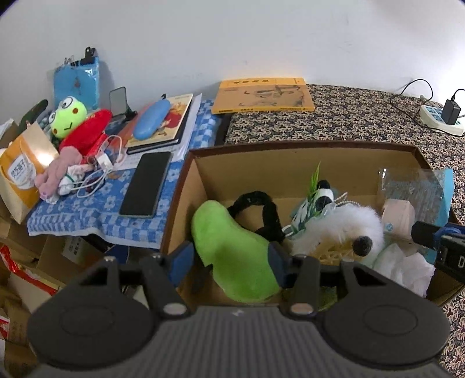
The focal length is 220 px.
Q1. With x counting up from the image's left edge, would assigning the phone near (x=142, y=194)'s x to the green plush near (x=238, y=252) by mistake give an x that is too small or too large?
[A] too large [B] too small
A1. B

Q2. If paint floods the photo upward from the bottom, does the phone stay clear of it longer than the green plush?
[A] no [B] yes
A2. B

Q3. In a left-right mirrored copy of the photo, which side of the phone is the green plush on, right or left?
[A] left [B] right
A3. A

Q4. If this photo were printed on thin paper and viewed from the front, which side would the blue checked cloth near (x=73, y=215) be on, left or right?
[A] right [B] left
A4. B

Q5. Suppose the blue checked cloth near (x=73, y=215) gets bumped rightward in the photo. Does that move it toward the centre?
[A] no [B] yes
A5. B

